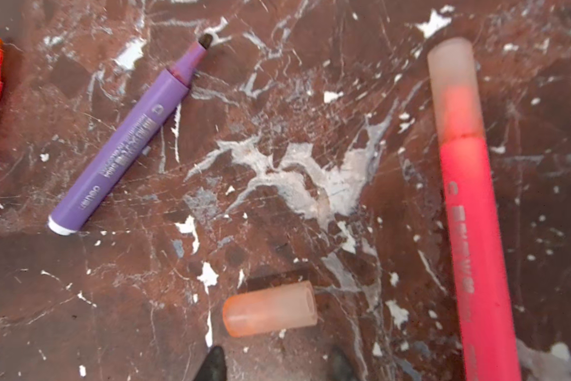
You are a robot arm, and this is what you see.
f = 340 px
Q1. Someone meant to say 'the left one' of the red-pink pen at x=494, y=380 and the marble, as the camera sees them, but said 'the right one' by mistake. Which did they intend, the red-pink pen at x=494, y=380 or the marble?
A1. the marble

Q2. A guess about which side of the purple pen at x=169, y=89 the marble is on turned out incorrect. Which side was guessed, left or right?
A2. right

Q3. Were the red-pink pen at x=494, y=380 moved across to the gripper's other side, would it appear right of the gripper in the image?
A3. no

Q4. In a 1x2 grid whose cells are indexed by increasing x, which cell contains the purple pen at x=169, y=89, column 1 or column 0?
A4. column 0

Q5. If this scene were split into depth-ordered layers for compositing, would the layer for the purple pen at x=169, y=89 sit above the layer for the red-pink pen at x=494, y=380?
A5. no

